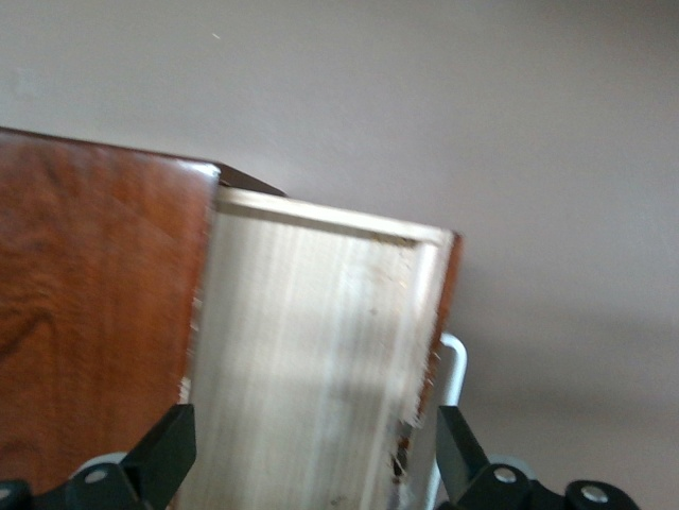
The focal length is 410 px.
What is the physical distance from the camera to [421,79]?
448 mm

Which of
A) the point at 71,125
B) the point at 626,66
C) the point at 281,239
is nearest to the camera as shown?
the point at 281,239

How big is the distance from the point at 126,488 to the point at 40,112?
52.2 centimetres

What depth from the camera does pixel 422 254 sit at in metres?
0.315

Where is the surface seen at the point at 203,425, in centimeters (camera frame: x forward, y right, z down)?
(31.5, -10.8, 12.8)

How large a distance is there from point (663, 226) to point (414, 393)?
355 millimetres

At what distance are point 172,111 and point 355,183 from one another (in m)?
0.224

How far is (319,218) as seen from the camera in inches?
11.48

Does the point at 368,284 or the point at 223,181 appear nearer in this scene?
the point at 223,181

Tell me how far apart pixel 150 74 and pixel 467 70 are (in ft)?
1.161

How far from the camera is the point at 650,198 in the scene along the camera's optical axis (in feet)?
1.457

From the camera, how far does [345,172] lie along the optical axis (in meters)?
0.459

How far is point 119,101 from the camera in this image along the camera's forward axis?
465 mm

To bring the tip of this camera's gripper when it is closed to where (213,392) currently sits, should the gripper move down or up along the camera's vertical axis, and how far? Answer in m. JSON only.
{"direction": "down", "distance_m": 0.040}

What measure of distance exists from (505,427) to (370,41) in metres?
0.459

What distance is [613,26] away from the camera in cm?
43.5

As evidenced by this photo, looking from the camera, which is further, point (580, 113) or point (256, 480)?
point (580, 113)

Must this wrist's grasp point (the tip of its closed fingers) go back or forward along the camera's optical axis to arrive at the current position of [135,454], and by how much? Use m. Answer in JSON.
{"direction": "back", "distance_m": 0.046}

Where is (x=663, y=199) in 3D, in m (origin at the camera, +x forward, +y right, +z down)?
(0.444, 0.349, -0.066)

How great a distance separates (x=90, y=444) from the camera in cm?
27.3

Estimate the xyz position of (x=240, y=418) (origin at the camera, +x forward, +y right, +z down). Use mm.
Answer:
(323, -81, 125)

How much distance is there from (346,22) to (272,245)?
29.2 centimetres

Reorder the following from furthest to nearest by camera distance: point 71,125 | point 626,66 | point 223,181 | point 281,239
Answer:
1. point 71,125
2. point 626,66
3. point 281,239
4. point 223,181

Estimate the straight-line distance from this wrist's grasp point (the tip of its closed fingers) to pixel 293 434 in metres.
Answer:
0.187

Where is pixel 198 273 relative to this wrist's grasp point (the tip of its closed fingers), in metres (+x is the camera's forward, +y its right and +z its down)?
(0.097, -0.081, -0.053)

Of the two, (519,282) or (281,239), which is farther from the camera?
(519,282)

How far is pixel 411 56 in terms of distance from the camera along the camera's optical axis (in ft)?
1.465
